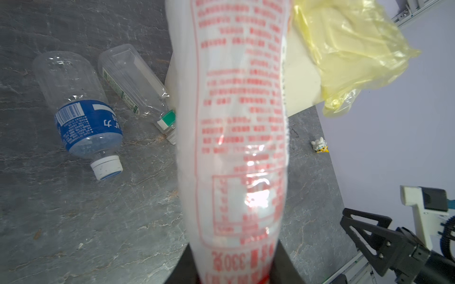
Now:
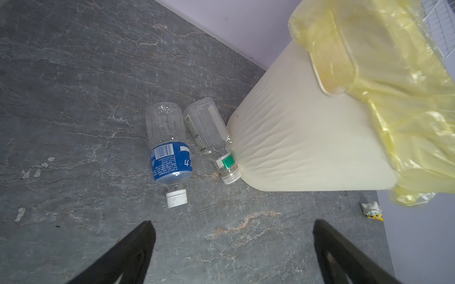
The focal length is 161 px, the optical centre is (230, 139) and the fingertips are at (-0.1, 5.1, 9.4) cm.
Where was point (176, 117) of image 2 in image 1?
[80, 70]
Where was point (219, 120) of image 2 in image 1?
[149, 73]
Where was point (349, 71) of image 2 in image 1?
out of view
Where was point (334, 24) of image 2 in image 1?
out of view
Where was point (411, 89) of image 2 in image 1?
out of view
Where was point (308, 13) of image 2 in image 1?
out of view
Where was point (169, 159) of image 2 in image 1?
[79, 122]
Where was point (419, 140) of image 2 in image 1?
[327, 12]
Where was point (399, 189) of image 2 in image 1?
[325, 92]
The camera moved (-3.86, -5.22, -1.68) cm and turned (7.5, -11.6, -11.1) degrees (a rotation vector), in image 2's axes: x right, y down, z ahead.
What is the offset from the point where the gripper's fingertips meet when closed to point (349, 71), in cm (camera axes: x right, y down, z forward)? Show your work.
In image 1: out of view, so can't triangulate
Depth by eye ≈ 13.3 cm
Right of the camera ≈ 9.8 cm
Down from the camera ≈ -5.3 cm
From the fingertips = (right, down, depth) − fingertips = (9.8, -5.3, 13.3) − (-0.1, 5.1, 9.4) = (9.9, -10.4, 3.9) cm
Between the fingers? no
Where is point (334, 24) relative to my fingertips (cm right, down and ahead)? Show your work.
In image 1: out of view, so can't triangulate
Depth by eye ≈ 13.8 cm
Right of the camera ≈ 8.9 cm
Down from the camera ≈ -9.3 cm
From the fingertips = (right, down, depth) − fingertips = (8.9, -9.3, 13.8) − (-0.1, 5.1, 9.4) = (9.0, -14.4, 4.4) cm
Between the fingers? no
